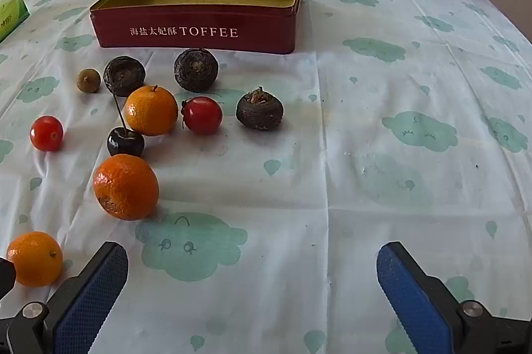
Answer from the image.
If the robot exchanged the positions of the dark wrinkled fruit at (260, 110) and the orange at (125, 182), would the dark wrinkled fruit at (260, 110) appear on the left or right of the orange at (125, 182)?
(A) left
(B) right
(A) left
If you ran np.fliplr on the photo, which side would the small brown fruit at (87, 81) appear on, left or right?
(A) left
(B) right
(B) right
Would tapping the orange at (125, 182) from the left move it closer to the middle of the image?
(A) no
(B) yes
(B) yes
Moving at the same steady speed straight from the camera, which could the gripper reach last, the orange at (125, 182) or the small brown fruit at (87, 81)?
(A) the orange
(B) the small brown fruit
(B) the small brown fruit
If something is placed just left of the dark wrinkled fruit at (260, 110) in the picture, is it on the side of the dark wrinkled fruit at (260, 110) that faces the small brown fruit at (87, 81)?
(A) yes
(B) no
(A) yes
